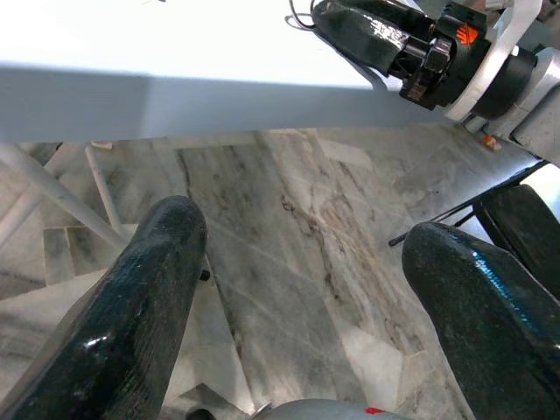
Compute the norm of the vector from the marble floor located at 289,262 to the spot at 93,38. roughly 0.93 m
Compute the norm of the vector from the spot at 273,266 to the spot at 320,304. roughly 0.18 m
Compute the norm of the vector from the spot at 162,162 to the spot at 537,146. roughly 0.94 m
Compute the norm of the vector from the spot at 144,87 to the spot at 357,361. roughly 1.00 m
Is the separation between the marble floor located at 289,262 and the camera under 0.5 m? Answer yes or no. no
Depth ordering question: the spot at 537,146 in front of the spot at 144,87 relative to the camera? Answer yes or no. no
Depth reading at the spot at 273,266? roughly 1.01 m
